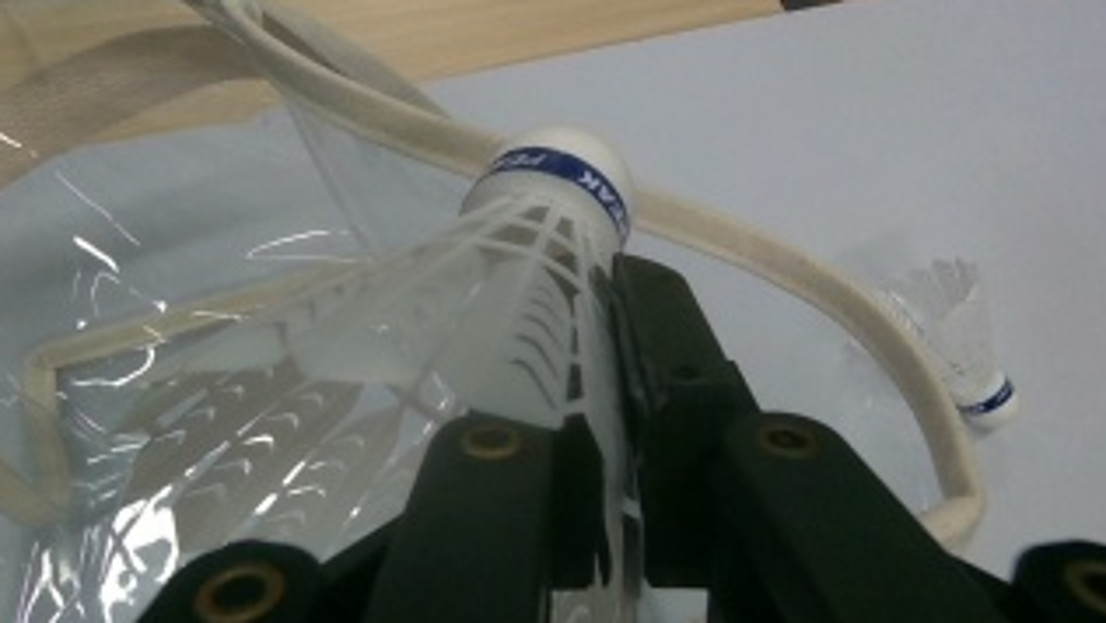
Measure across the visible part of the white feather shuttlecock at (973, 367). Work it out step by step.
True size ~ 8.1 cm
Endpoints: (925, 270), (1003, 426)
Size in the image = sqrt((1003 - 925)**2 + (426 - 270)**2) = 174 px
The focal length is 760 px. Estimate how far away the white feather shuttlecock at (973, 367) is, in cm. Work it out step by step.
Distance = focal length * true size / size in the image = 760 * 8.1 / 174 = 35.4 cm
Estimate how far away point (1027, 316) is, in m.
0.406
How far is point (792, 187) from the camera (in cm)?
40.2
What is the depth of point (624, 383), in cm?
9.0
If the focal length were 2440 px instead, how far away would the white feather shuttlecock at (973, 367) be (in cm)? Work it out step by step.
Distance = focal length * true size / size in the image = 2440 * 8.1 / 174 = 113.6 cm
